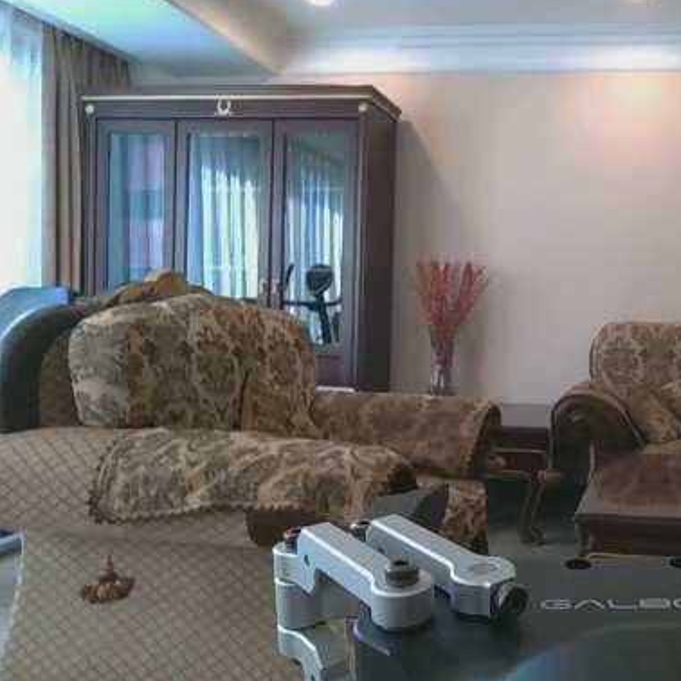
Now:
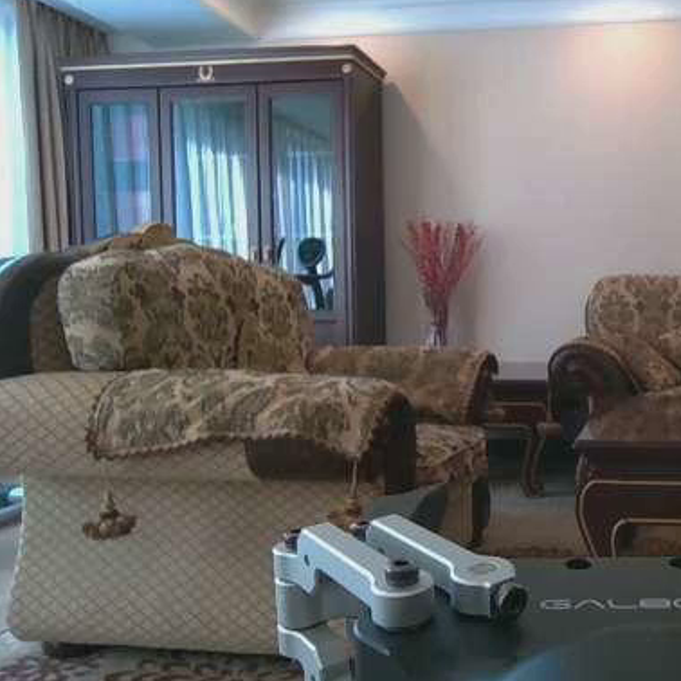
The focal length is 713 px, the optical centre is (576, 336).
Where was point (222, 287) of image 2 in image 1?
[230, 338]
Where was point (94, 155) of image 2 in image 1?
[110, 183]
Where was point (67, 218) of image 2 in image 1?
[80, 245]
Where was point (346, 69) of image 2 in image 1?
[363, 108]
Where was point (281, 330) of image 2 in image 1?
[287, 378]
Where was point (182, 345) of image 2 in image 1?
[188, 400]
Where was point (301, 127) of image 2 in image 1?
[315, 163]
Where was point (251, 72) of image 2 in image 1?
[269, 108]
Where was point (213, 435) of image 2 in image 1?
[215, 503]
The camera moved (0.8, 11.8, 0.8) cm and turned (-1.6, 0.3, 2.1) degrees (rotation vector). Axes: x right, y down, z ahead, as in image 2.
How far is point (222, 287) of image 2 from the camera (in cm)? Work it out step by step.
Same point in image 1: (230, 338)
Lens distortion: small
Without the rotation = (230, 338) rotated by (1.6, -0.3, -2.1) degrees = (225, 331)
Shift in y = 331 − 287 = 44 px
Pixels from centre = 331 − 336 = -5 px
Depth = (focal length × move down − pixels from centre × move ahead) / shift = (713 × 11.8 − (-5) × 0.8) / 44 = (8413.4 − (-4)) / 44 = 8417.4 / 44 = 191.3 cm
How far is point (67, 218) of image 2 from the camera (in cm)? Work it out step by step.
Same point in image 1: (80, 245)
Lens distortion: small
Without the rotation = (80, 245) rotated by (1.6, -0.3, -2.1) degrees = (69, 243)
Shift in y = 243 − 218 = 25 px
Pixels from centre = 243 − 336 = -93 px
Depth = (focal length × move down − pixels from centre × move ahead) / shift = (713 × 11.8 − (-93) × 0.8) / 25 = (8413.4 − (-74.4)) / 25 = 8487.8 / 25 = 339.5 cm
